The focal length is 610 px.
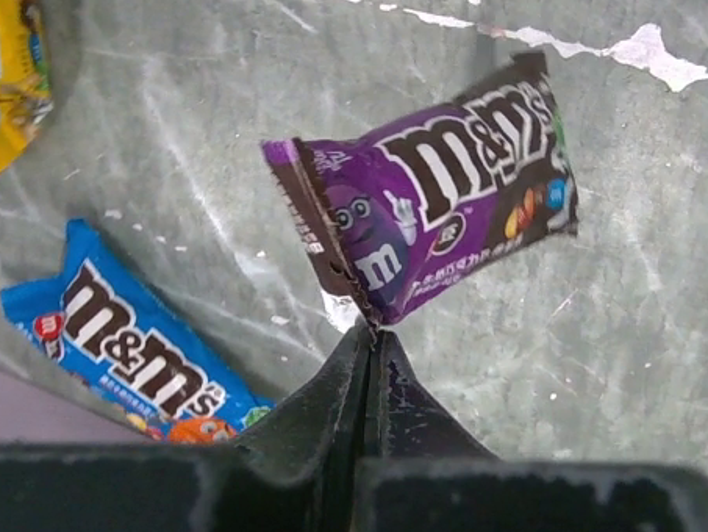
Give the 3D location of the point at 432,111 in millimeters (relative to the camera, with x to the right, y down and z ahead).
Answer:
(19, -38, 149)

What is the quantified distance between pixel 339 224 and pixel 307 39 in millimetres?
130

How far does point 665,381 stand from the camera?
0.269m

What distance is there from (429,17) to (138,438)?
0.235m

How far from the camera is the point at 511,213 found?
15.9cm

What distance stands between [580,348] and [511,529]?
255mm

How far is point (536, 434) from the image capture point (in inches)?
11.33

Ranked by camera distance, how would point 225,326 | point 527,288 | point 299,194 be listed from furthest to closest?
point 225,326 > point 527,288 > point 299,194

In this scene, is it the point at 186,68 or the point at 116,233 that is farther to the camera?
the point at 116,233

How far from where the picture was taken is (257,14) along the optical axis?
22.6 centimetres

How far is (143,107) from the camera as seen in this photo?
24.4cm

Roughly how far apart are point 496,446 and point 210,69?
212mm

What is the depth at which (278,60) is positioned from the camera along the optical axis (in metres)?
0.232

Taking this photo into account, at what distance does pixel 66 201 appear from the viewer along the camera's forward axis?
0.264 meters

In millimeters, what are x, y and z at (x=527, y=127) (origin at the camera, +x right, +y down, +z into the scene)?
(47, -37, 162)

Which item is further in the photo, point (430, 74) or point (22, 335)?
point (22, 335)

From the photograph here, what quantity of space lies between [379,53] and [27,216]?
164 mm

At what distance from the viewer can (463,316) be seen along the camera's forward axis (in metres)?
0.266

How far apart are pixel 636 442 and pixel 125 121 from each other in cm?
26.9

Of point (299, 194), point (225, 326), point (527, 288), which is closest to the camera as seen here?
point (299, 194)

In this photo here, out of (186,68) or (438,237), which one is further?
(186,68)

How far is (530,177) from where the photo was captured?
16.4cm

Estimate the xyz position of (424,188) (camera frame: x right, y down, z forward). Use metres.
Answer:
(0.015, -0.017, 0.132)
